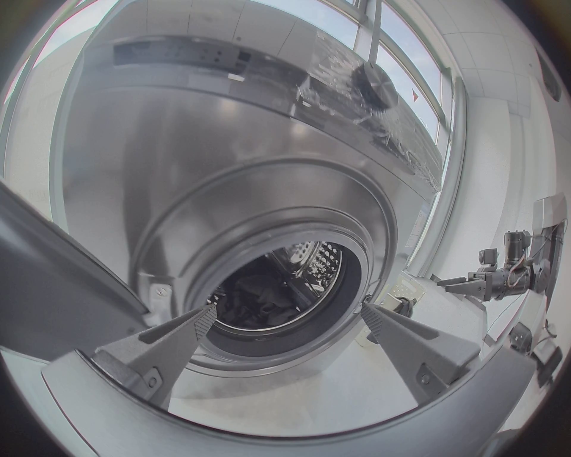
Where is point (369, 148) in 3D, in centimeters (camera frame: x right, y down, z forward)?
(9.5, -8.9, 14.8)

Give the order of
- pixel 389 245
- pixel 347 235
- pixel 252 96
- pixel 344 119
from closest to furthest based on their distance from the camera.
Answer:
pixel 252 96, pixel 344 119, pixel 347 235, pixel 389 245

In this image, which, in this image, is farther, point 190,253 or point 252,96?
point 190,253

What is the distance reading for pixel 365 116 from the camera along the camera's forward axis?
126 mm

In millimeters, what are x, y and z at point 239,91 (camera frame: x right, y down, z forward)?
(-34, -102, 89)

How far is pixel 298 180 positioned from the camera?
0.146 metres

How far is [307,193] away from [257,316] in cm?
35.0

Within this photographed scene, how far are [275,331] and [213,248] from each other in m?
0.310

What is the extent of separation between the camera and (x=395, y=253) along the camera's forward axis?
27.2cm

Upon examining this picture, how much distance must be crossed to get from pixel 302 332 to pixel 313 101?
1.404 feet

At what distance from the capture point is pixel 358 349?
61.7 cm

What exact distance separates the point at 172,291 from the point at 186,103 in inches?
7.15

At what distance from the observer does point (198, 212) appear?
0.402 ft

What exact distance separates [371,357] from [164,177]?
0.992 m

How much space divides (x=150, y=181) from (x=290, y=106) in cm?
12.6

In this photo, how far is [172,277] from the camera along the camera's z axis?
0.450 feet

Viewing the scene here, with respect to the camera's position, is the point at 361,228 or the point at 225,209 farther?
the point at 361,228

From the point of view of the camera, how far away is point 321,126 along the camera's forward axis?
0.121 metres

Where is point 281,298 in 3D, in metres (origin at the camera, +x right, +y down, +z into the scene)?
(-0.011, 0.192, 0.401)

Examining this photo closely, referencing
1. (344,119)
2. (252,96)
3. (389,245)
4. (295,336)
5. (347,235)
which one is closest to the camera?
(252,96)

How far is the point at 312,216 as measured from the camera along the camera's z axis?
171 mm

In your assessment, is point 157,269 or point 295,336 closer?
point 157,269

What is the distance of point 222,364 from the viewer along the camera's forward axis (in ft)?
0.749
